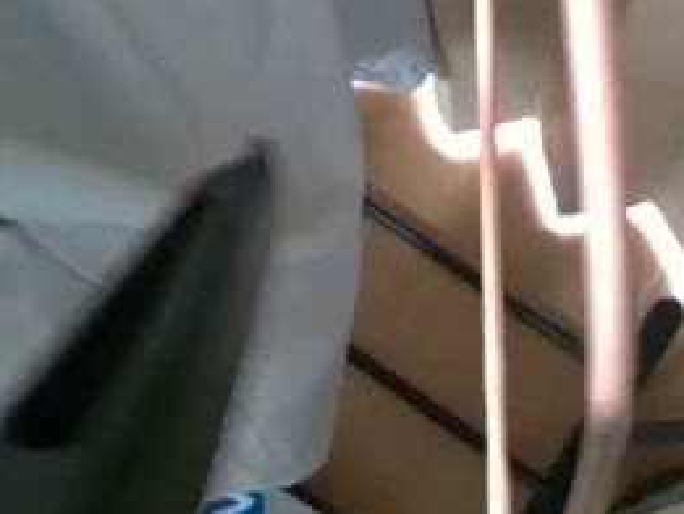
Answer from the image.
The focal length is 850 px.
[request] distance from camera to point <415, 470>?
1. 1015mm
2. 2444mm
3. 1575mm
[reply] 1.
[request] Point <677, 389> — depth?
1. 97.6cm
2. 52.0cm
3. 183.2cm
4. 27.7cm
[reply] 1.
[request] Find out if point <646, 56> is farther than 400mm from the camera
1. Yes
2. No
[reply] 1.
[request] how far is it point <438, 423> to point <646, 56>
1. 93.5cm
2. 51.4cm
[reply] 2.
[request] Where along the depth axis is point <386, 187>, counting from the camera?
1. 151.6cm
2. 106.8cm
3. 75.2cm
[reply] 2.
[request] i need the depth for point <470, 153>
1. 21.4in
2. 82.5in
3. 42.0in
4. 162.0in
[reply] 3.
